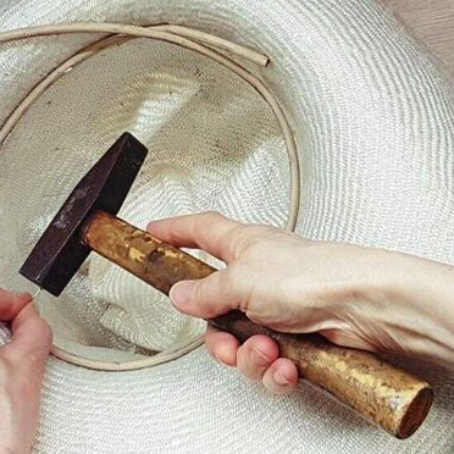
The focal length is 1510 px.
**Check the length of the hammer at (173, 264). [cm] Round it.**
23

